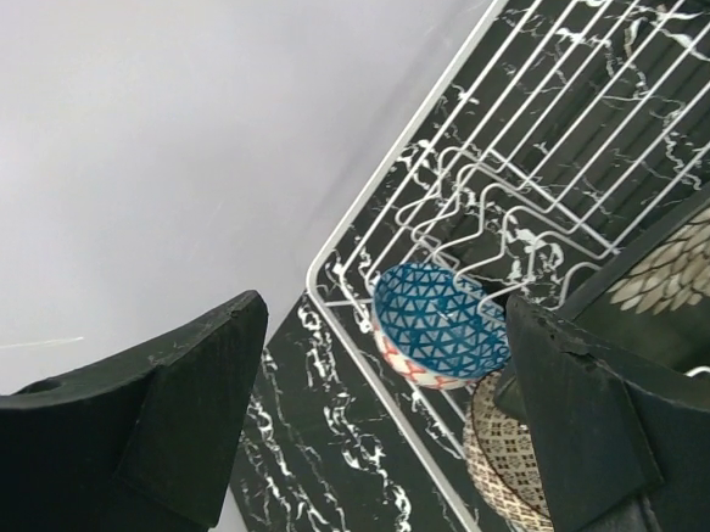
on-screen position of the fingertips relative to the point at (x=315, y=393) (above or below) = above
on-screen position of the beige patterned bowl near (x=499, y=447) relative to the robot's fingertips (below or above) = below
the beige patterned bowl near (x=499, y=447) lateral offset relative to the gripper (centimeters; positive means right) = 6.9
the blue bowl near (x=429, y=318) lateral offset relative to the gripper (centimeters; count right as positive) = 3.5
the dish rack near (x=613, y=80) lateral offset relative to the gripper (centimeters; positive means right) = 18.7
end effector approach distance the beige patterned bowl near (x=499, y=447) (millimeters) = 12
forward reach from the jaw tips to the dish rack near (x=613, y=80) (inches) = 11.1
